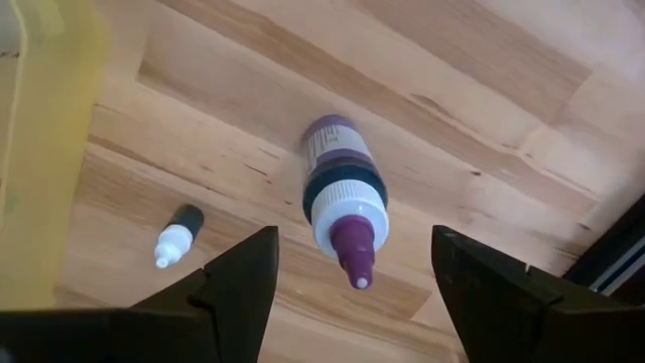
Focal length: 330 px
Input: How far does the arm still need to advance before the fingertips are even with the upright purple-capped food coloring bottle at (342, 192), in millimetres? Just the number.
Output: 7
